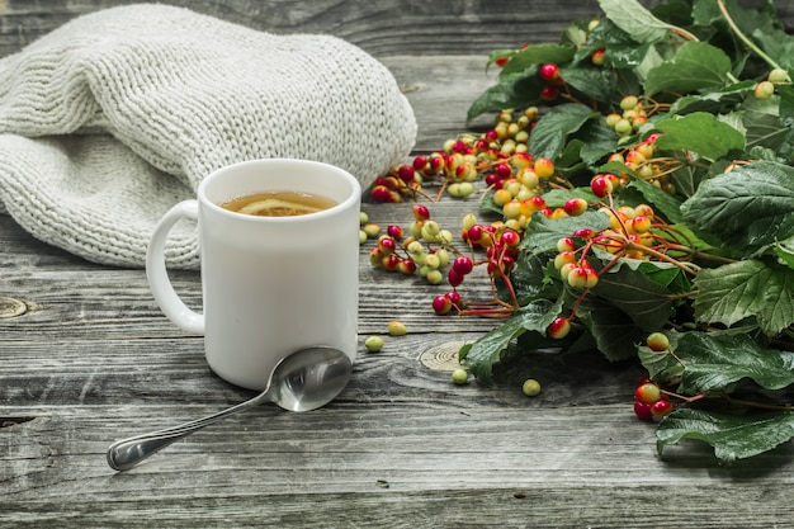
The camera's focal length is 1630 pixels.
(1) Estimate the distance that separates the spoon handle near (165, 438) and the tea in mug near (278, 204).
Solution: about 5.5 in
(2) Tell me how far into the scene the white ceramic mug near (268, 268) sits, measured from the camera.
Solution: about 31.2 in
